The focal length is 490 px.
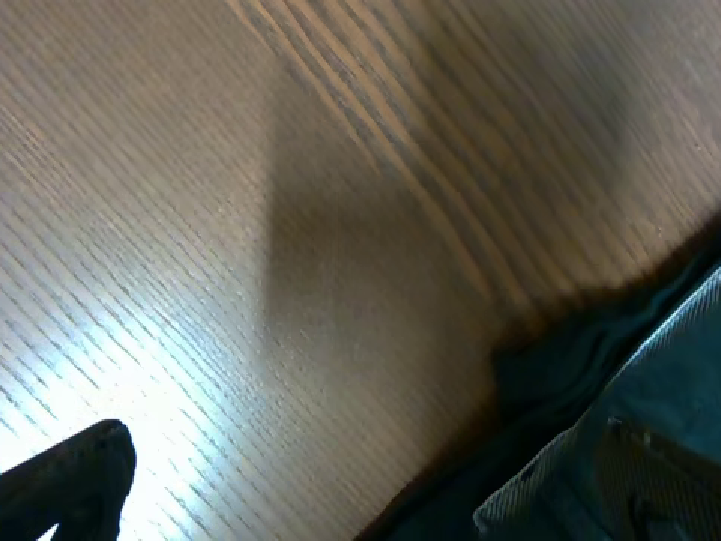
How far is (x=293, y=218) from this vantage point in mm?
202

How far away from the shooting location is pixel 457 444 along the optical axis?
0.218 meters

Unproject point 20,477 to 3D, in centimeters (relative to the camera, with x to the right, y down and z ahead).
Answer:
(-4.8, 2.9, 6.8)

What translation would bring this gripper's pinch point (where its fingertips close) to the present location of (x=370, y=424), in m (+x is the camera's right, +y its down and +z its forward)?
(0.004, 0.033, 0.116)

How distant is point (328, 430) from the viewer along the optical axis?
207 millimetres

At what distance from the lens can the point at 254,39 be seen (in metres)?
0.198

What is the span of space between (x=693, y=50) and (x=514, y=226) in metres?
0.130

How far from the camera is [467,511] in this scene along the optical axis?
212 mm

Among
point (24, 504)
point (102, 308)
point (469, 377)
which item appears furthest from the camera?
point (469, 377)

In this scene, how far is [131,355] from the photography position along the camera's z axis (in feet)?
0.630

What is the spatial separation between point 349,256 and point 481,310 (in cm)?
6.5

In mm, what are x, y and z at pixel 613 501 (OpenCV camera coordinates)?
(47, 43, 89)

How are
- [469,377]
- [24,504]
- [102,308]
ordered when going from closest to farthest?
1. [24,504]
2. [102,308]
3. [469,377]

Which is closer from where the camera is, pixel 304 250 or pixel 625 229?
pixel 304 250

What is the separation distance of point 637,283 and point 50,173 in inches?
10.23

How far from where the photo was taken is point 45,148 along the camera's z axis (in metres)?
0.184

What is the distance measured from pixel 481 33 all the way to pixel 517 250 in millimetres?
98

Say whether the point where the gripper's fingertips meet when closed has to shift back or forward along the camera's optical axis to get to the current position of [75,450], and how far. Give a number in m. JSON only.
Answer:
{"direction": "back", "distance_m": 0.017}

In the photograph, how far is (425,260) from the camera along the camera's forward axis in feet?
0.700

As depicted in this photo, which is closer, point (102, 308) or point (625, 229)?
point (102, 308)

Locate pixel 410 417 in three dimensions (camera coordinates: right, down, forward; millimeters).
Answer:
(22, 64, 214)

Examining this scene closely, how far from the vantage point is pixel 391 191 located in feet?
0.687

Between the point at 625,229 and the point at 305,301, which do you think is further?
the point at 625,229

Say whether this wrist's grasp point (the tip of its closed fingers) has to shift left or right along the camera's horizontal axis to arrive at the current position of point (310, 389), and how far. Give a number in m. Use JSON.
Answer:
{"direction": "left", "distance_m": 0.021}

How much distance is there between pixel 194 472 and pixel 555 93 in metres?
0.228

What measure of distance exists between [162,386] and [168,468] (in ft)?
0.109

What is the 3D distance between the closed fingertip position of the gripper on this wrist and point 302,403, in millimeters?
115
